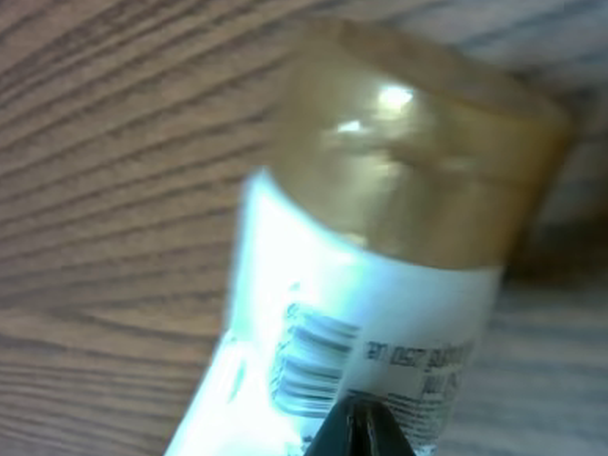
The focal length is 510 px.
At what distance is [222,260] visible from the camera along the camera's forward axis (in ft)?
0.497

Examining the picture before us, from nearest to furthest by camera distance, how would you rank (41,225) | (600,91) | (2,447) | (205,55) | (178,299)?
(600,91) < (205,55) < (178,299) < (41,225) < (2,447)

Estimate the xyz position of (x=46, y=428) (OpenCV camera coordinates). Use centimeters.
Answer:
(-10.3, 8.1, 21.3)

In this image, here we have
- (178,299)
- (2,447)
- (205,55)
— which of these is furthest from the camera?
(2,447)

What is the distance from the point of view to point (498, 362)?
0.383ft

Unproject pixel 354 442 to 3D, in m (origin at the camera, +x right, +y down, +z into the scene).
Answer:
(0.008, 0.033, 0.077)

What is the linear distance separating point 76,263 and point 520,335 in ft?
0.479

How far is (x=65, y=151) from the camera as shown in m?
0.174

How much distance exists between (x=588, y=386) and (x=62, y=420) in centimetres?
19.0

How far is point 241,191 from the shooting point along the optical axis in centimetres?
14.3

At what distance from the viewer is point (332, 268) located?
0.331 feet

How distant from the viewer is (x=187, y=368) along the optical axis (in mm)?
167

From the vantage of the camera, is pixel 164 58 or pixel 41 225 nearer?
pixel 164 58

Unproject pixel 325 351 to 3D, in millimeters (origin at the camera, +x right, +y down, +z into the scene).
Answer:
(5, 25, 101)

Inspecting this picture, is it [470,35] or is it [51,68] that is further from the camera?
[51,68]

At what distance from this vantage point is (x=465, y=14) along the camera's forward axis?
106 millimetres

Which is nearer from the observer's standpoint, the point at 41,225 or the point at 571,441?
the point at 571,441

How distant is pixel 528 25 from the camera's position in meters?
0.101

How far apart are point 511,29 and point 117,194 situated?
0.404 feet

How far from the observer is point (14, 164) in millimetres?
187

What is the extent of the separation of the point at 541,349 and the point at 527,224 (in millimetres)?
30

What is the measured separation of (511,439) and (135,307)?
0.398ft

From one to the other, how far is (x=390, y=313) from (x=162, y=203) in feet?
0.284
